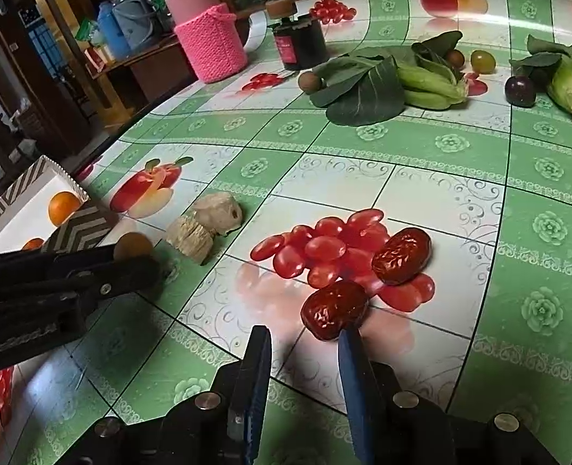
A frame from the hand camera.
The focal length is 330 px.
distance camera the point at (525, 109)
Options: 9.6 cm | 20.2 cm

20.2 cm

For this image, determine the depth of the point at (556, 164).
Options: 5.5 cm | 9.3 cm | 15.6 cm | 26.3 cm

15.6 cm

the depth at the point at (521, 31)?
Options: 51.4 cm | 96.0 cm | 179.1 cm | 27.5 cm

27.5 cm

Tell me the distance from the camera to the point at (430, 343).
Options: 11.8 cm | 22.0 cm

11.8 cm

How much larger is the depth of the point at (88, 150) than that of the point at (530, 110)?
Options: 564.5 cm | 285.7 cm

285.7 cm

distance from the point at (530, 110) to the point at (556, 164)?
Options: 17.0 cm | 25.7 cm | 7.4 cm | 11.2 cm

7.4 cm

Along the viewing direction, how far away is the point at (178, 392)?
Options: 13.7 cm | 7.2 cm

13.7 cm

